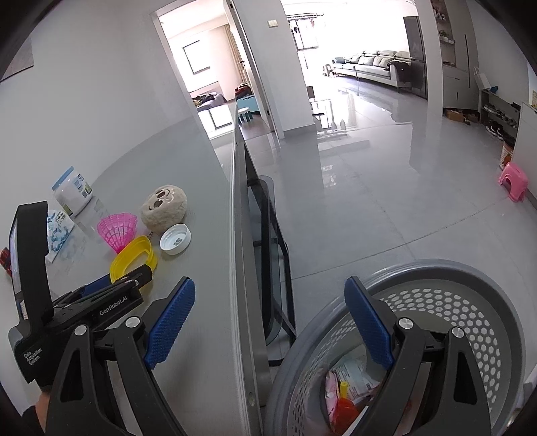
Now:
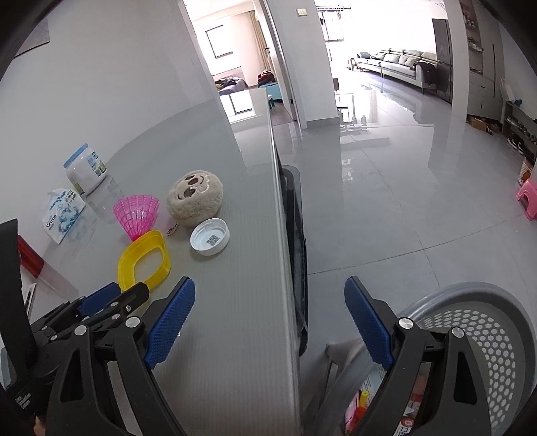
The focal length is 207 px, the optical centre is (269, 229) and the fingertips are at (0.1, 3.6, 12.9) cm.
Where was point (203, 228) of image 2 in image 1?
[171, 233]
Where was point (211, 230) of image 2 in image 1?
[177, 234]
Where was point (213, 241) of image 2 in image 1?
[178, 242]
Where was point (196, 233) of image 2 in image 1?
[165, 238]
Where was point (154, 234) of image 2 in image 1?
[140, 240]
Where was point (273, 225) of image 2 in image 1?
[226, 225]
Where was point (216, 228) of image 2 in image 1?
[181, 232]
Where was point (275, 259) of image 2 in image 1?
[226, 252]
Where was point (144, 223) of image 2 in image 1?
[126, 237]
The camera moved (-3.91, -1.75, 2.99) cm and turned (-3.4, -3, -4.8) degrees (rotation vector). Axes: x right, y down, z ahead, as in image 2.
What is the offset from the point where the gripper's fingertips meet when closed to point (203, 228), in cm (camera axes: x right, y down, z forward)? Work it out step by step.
Same point in image 1: (171, 233)
Lens distortion: too large to triangulate
Estimated depth ≈ 20.8 cm
Right of the camera ≈ -6.8 cm
Down from the camera ≈ -0.1 cm
Offset = (right, down, depth) − fingertips = (-6.8, -0.1, 20.8) − (0.1, 3.6, 12.9) = (-6.9, -3.7, 7.9) cm
Between the fingers? no
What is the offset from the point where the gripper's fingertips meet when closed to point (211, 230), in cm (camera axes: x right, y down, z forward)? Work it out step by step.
Same point in image 1: (177, 234)
Lens distortion: too large to triangulate
Estimated depth ≈ 20.8 cm
Right of the camera ≈ -6.0 cm
Down from the camera ≈ 0.1 cm
Offset = (right, down, depth) − fingertips = (-6.0, 0.1, 20.8) − (0.1, 3.6, 12.9) = (-6.1, -3.5, 7.9) cm
Between the fingers? no
